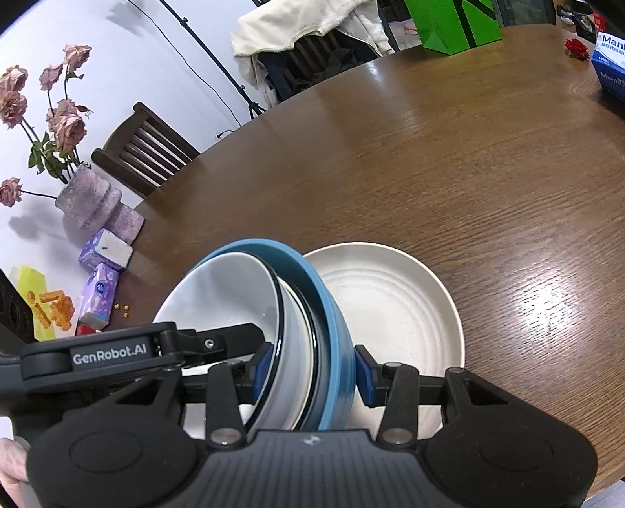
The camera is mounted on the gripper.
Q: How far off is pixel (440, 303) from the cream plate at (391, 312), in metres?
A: Roughly 0.048 metres.
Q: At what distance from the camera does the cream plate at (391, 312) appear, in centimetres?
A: Roughly 23.6 centimetres.
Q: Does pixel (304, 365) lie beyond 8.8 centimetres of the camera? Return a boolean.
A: True
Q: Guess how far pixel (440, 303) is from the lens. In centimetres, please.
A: Roughly 20.0 centimetres.
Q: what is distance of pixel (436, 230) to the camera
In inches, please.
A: Roughly 10.9 inches.
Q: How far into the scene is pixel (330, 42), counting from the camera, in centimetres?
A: Roughly 113.0 centimetres.
